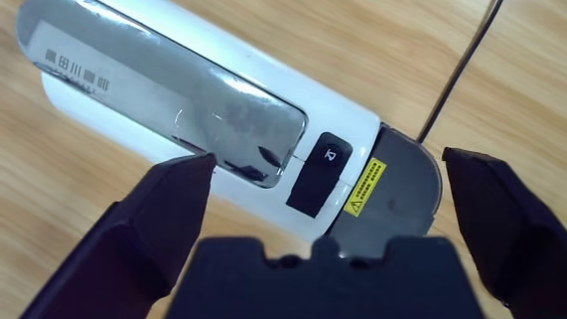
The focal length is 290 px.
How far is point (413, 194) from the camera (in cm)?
22.1
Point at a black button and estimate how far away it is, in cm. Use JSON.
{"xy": [330, 154], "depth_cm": 16.6}
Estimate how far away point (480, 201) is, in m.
0.10
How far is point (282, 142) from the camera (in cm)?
16.4
